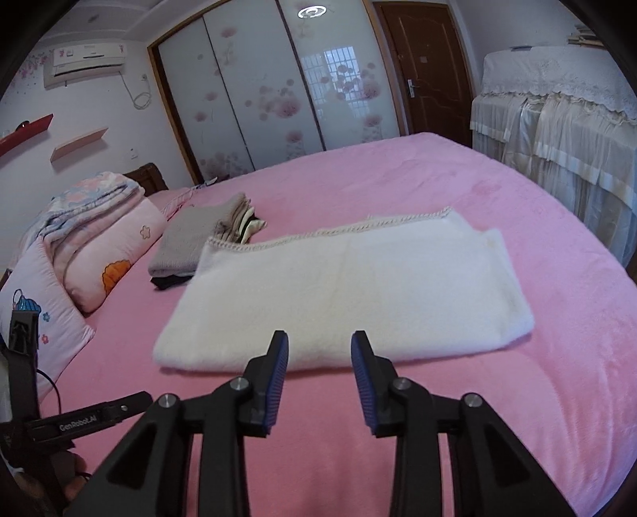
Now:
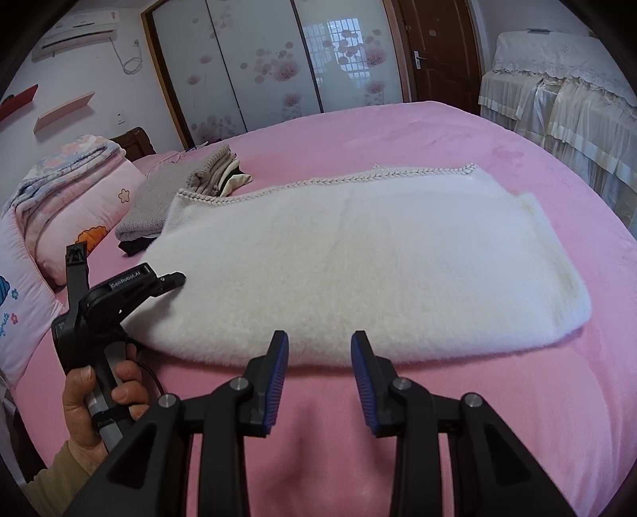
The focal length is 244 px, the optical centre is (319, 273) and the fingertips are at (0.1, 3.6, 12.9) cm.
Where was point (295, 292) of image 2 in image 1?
[305, 326]
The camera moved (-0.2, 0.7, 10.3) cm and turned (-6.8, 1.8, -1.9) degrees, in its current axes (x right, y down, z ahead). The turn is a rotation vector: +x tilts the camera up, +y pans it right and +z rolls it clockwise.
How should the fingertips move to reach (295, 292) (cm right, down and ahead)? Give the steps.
Match in image 1: (305, 326)
Lens distortion: small
Without the rotation = (305, 326) rotated by (6.8, -1.8, 1.9) degrees = (296, 296)
Parallax in y = 296 − 292 = 4 px, too small to triangulate
Estimated depth ≈ 21.0 cm
Right of the camera = (x − centre x) × depth ÷ focal length = (295 − 319) × 21.0 ÷ 244 = -2.1 cm
Down from the camera = (y − centre y) × depth ÷ focal length = (292 − 273) × 21.0 ÷ 244 = 1.6 cm
Offset = (right, down, depth) − fingertips = (-2.1, 1.6, 21.0) − (0.1, 3.6, 12.9) = (-2.2, -2.0, 8.1) cm
Is that point where the fingertips would close? no
